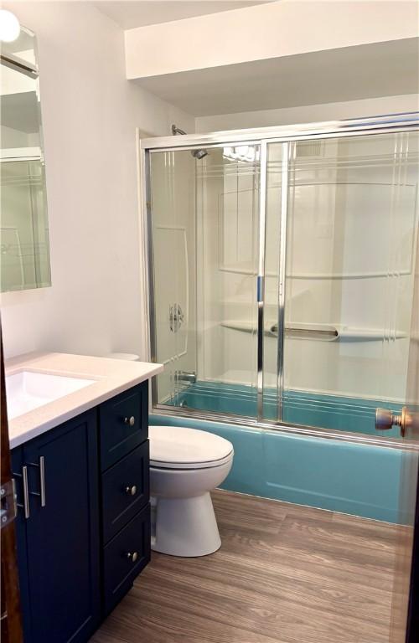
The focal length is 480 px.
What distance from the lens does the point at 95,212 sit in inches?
91.3

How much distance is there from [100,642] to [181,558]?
0.51m

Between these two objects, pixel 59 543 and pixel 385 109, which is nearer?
pixel 59 543

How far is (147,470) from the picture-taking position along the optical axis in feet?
5.99

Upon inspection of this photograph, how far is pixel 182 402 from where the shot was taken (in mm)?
3053

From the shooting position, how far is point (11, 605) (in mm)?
576

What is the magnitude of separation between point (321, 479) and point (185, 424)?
80cm

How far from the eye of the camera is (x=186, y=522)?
81.4 inches

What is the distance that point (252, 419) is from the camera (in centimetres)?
279

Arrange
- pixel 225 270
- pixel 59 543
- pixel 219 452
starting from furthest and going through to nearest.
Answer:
pixel 225 270, pixel 219 452, pixel 59 543

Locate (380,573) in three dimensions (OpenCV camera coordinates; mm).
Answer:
(688, 1020, 1957)

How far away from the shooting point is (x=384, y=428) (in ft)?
3.16

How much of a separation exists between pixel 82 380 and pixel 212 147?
1642 millimetres

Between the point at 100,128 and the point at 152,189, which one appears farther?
the point at 152,189

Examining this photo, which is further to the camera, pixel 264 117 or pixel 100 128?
pixel 264 117

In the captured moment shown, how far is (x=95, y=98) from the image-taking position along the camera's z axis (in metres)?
2.27

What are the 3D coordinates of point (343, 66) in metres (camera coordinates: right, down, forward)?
(0.67, -1.27, 2.41)

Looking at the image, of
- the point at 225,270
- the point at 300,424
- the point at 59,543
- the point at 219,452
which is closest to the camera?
the point at 59,543

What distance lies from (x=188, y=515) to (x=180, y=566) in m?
0.20

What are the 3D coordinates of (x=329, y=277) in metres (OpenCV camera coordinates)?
(0.80, -0.29, 3.21)

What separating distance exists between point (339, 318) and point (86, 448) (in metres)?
2.21

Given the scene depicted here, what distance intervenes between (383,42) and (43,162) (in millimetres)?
1537

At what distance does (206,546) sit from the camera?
81.9 inches
